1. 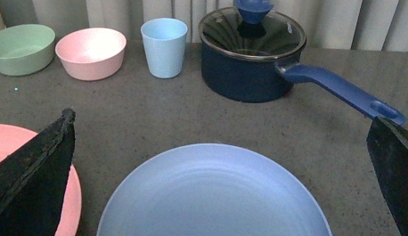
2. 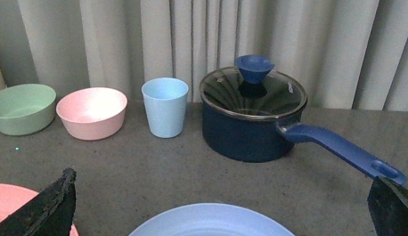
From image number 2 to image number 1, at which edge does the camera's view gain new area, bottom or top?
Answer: bottom
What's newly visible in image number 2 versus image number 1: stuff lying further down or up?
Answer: up
